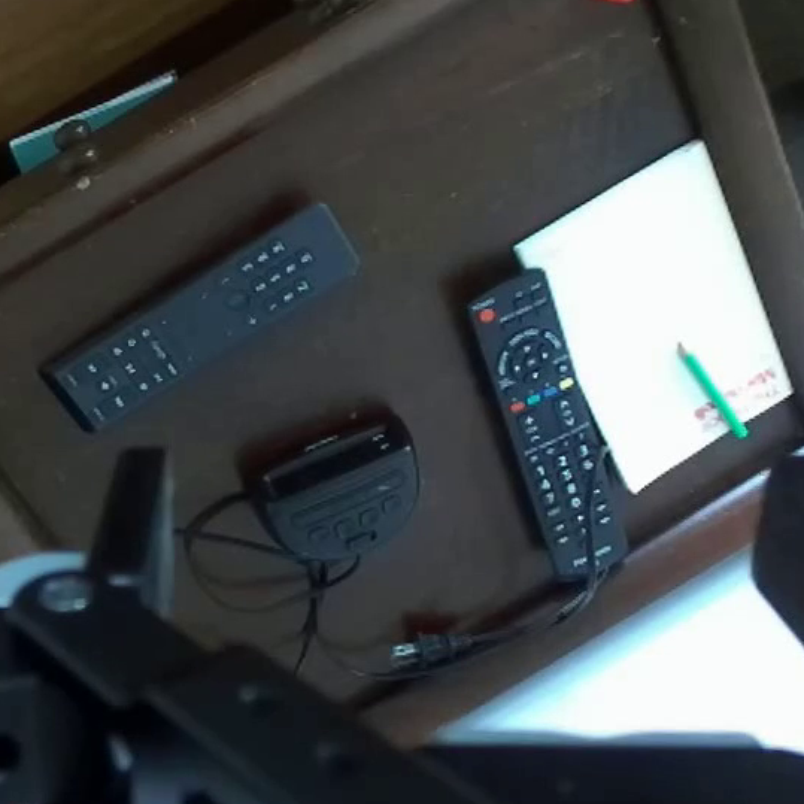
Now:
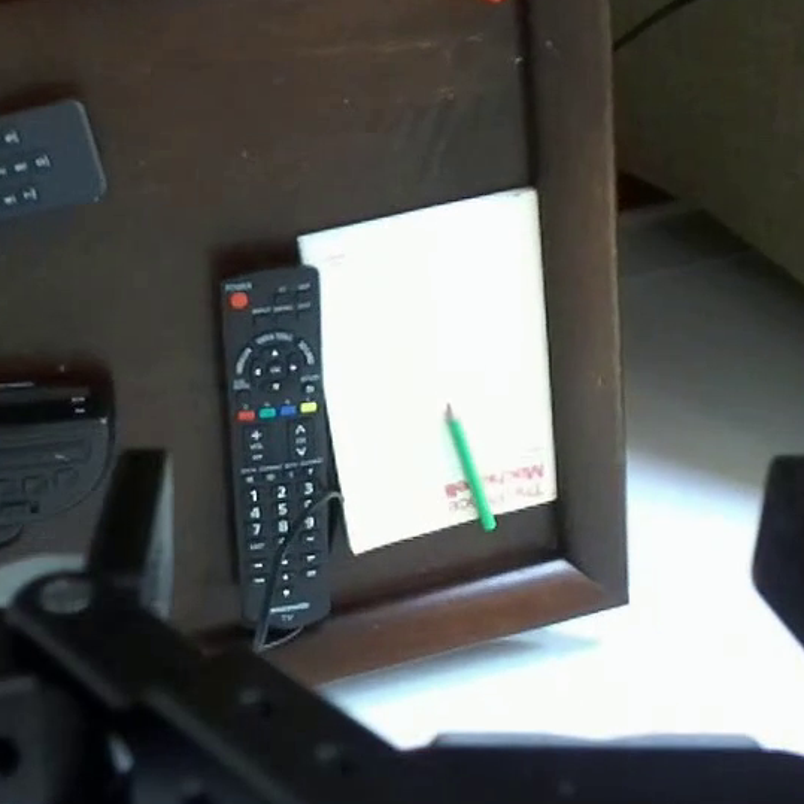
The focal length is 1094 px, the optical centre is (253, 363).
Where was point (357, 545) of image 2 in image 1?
[633, 485]
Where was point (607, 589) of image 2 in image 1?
out of view
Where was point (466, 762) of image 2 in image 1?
on the gripper
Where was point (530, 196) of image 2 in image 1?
[699, 147]
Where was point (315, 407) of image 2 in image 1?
[571, 382]
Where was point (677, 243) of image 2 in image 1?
[795, 114]
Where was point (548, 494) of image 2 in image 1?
[784, 391]
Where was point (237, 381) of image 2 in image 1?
[503, 381]
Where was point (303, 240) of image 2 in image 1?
[519, 248]
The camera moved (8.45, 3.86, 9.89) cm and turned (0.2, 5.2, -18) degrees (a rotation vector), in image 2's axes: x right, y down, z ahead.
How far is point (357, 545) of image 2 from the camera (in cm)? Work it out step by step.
In image 1: (633, 485)
Lens distortion: small
Without the rotation = (633, 485) rotated by (-0.2, -5.2, 18) degrees = (472, 579)
Shift in x = 472 - 357 = 115 px
Pixels from centre = 472 - 253 = 219 px
Depth = (focal length · move right - pixels from centre · move ahead) / shift = (1094 · 8.45 - 219 · 9.89) / 115 = (9244.3 - 2165.91) / 115 = 7078.39 / 115 = 61.6 cm
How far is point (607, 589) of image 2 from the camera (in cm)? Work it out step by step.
In image 1: out of view, so can't triangulate
Depth by eye ≈ 63.9 cm
